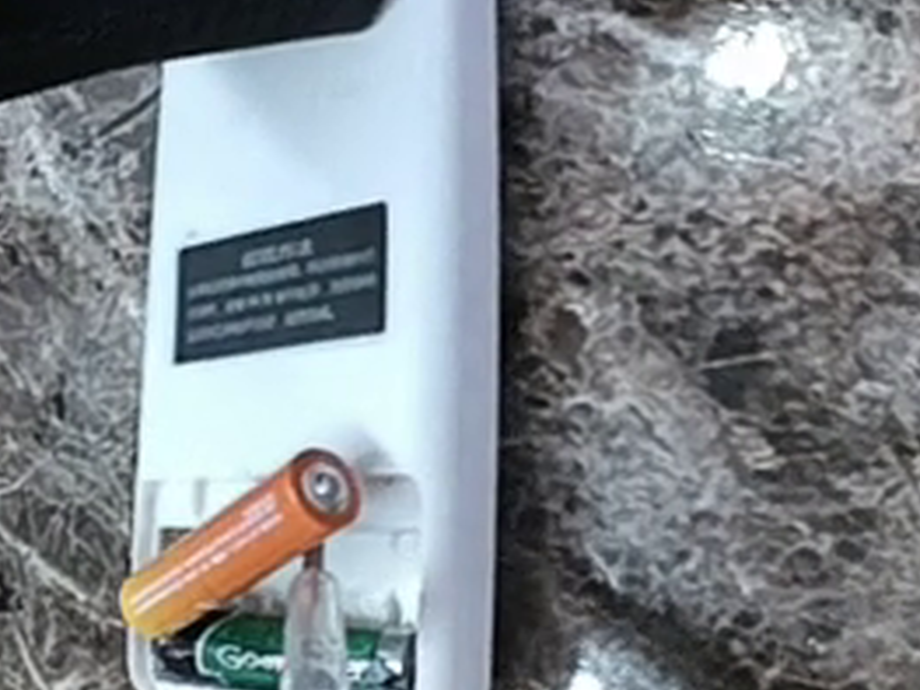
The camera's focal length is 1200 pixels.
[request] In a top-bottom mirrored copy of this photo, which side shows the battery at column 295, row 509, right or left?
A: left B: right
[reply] A: left
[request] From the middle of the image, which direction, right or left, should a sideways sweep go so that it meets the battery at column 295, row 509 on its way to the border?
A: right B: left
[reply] B: left
